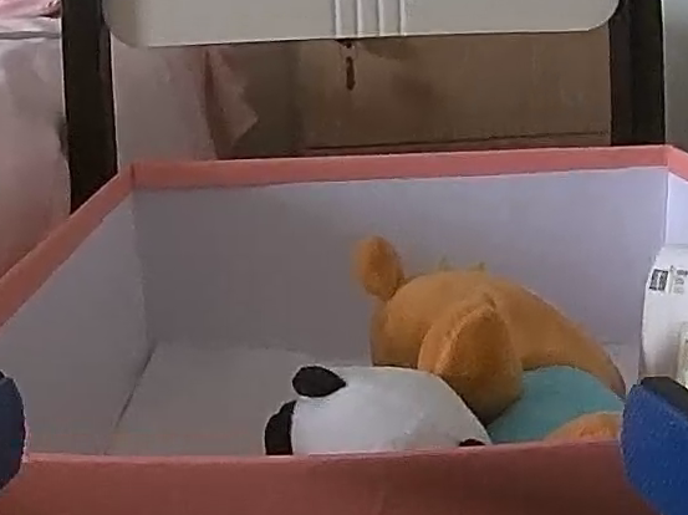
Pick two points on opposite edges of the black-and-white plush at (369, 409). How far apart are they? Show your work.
Actual size ≈ 5.6 cm
Opposite edges: (278, 409), (468, 409)
Size in the image = 468 - 278 = 190 px
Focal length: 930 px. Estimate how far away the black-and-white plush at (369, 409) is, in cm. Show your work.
Distance from the camera = focal length · actual size / size in the image = 930 · 5.6 / 190 = 27.4 cm
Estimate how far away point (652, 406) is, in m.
0.125
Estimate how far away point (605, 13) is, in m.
0.519
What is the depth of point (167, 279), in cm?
51.3
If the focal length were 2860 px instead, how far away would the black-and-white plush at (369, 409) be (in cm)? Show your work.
Distance from the camera = focal length · actual size / size in the image = 2860 · 5.6 / 190 = 84.3 cm
